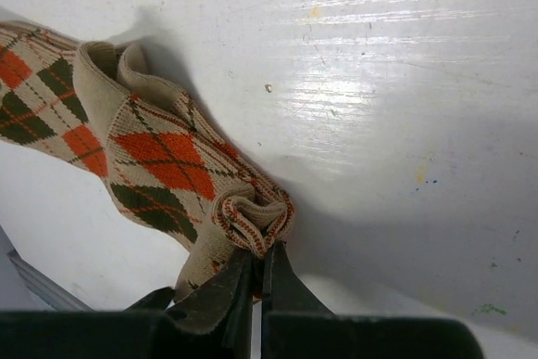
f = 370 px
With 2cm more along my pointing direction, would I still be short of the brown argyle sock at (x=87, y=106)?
Yes.

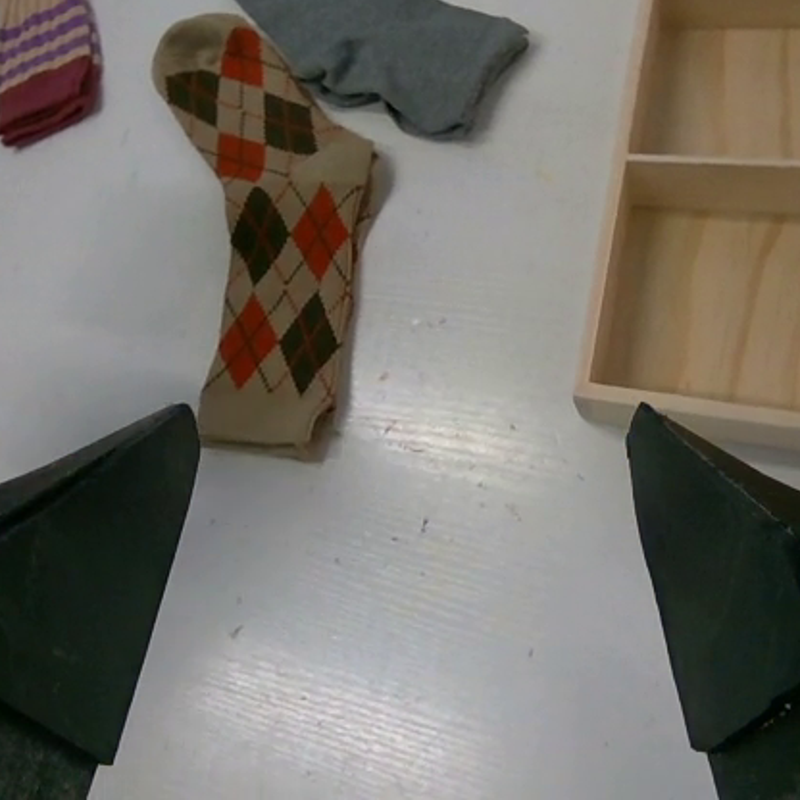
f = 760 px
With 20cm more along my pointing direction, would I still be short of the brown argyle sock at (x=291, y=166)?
Yes.

